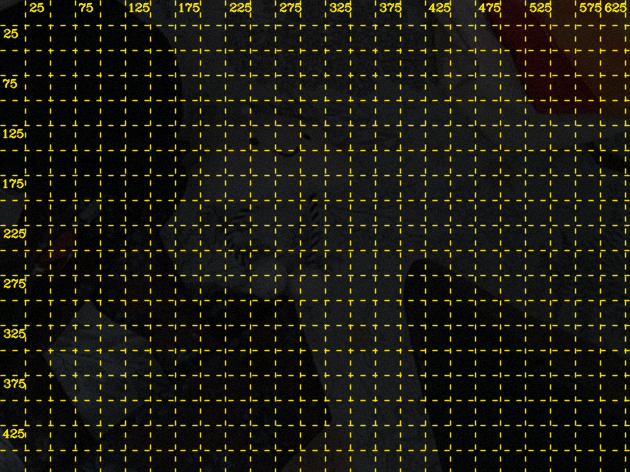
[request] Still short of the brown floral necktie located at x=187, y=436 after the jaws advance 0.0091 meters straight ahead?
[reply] yes
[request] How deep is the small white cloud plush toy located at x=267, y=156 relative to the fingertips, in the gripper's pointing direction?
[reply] 0.155 meters
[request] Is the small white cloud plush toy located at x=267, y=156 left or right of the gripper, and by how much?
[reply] right 0.022 meters
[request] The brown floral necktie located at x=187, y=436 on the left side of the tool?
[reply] yes
